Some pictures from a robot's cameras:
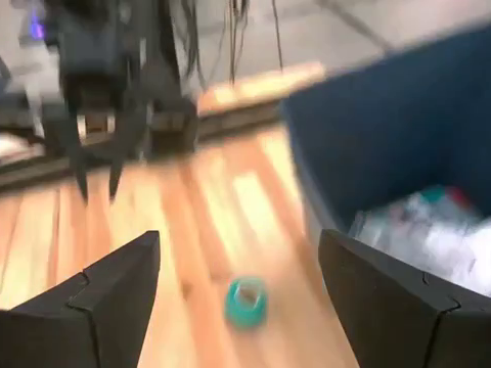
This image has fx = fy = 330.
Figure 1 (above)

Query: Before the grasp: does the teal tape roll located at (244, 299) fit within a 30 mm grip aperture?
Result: nope
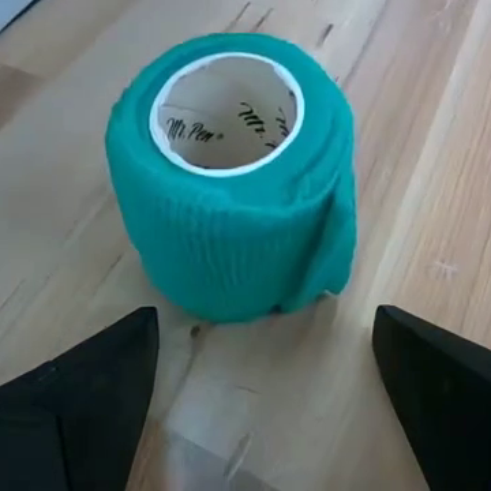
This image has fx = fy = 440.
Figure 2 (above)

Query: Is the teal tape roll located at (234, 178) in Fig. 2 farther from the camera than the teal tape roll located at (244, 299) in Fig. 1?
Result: nope
